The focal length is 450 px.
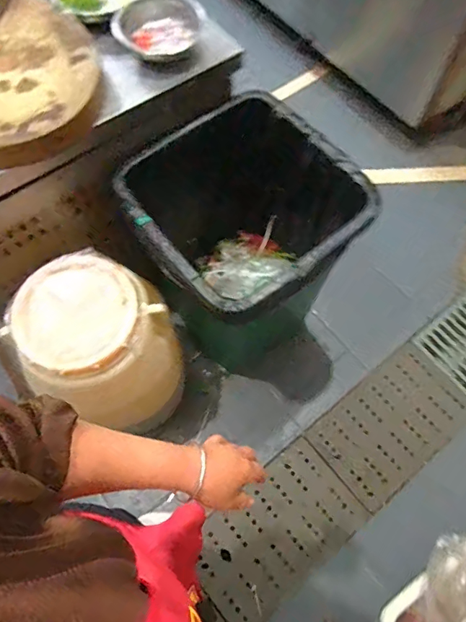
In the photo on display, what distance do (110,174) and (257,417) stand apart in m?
0.88

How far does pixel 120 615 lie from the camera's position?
0.810 ft

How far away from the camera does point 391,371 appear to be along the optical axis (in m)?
1.48

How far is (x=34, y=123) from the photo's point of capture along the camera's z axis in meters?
0.81

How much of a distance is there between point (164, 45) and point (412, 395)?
3.940 ft

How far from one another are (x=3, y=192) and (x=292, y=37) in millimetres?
1755

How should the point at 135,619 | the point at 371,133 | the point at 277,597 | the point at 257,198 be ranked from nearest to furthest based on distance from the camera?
the point at 135,619 → the point at 277,597 → the point at 257,198 → the point at 371,133

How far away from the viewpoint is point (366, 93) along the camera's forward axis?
77.20 inches

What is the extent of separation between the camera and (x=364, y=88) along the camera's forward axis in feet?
6.31

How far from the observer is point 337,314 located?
1.49 meters

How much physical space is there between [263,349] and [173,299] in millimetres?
348

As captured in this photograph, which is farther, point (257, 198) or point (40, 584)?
point (257, 198)

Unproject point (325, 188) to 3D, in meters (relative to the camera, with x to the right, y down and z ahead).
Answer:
(0.241, -0.318, 1.178)

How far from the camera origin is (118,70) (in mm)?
874

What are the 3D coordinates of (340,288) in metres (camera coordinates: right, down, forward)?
(0.356, -0.075, 1.496)

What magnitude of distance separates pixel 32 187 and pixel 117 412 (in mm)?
501

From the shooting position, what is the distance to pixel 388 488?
1.33 meters

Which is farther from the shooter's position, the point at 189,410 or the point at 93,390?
the point at 189,410

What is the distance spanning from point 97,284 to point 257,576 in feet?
2.96

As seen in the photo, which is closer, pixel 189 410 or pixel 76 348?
pixel 76 348

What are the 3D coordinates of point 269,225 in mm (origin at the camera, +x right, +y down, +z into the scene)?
(105, -245, 1297)

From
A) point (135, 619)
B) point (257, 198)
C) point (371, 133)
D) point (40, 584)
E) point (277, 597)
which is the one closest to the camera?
point (40, 584)

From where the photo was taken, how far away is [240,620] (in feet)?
3.83
